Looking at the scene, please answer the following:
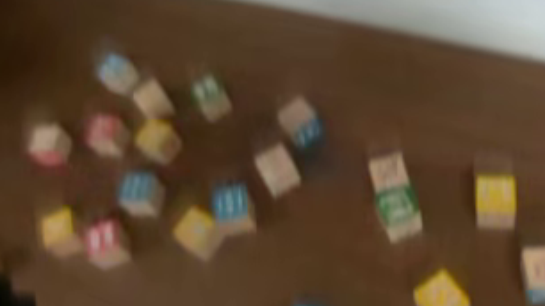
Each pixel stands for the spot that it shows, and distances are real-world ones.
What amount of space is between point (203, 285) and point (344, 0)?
1.084 ft

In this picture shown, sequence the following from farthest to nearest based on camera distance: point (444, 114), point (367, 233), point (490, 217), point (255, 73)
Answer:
point (255, 73) > point (444, 114) > point (367, 233) > point (490, 217)

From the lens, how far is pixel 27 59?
76.2cm

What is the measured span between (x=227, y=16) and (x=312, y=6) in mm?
113

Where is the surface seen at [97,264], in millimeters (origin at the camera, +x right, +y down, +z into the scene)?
(-166, 104, 571)

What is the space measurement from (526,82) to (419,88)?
10.2 centimetres

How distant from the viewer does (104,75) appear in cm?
68.3

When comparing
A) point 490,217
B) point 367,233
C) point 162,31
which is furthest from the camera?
point 162,31

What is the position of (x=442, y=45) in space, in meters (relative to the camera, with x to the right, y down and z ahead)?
(0.179, -0.113, 0.592)

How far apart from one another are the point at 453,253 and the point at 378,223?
2.68 inches

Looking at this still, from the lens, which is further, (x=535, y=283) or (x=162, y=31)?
(x=162, y=31)

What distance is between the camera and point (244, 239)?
54.1 centimetres

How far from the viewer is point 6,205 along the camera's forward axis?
25.19 inches

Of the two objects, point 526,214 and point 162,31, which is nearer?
point 526,214

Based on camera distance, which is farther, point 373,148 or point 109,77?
point 109,77

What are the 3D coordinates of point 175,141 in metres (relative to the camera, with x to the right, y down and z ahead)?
(-0.102, -0.014, 0.620)

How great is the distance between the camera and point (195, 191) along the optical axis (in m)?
0.583

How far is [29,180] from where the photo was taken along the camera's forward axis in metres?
0.650

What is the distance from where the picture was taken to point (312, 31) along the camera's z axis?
0.653 metres

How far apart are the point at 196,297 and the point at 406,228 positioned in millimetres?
193

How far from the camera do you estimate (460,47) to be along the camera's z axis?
585 millimetres

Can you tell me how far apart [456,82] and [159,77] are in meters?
0.336

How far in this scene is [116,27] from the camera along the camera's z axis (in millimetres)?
750
